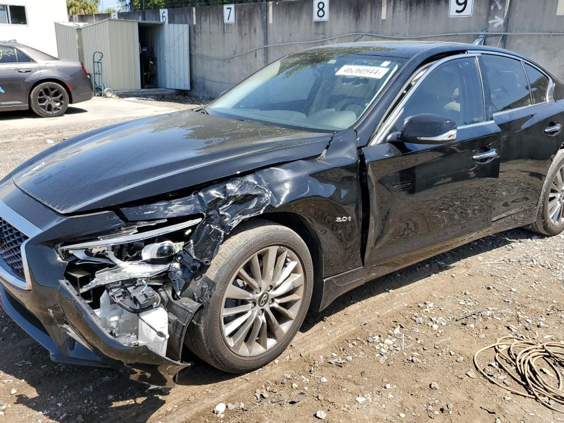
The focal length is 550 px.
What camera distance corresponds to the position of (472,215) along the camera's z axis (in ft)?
13.5

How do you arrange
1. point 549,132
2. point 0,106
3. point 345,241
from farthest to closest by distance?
1. point 0,106
2. point 549,132
3. point 345,241

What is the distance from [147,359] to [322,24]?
12427 millimetres

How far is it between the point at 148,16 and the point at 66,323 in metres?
18.7

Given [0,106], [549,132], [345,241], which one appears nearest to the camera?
[345,241]

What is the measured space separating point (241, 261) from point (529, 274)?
2.81 metres

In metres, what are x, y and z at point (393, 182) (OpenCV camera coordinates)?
(0.71, -0.18, 3.48)

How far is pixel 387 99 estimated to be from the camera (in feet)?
11.7

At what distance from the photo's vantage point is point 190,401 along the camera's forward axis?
9.56 feet

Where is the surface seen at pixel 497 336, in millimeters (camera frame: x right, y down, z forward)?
(1409, 816, 3594)

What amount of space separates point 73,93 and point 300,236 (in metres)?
10.4

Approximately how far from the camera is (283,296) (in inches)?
124

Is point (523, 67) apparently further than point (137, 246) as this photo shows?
Yes

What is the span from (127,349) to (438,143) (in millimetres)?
2339

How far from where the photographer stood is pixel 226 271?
2782 mm

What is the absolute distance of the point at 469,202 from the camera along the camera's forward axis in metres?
4.03

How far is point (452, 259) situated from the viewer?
4.83 metres

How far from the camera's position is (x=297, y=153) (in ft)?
10.4

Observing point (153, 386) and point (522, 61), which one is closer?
point (153, 386)

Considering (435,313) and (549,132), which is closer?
(435,313)

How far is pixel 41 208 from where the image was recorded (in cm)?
280

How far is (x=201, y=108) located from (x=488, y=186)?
2.36 m

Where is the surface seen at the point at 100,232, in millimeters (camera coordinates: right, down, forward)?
(-849, 100, 2622)
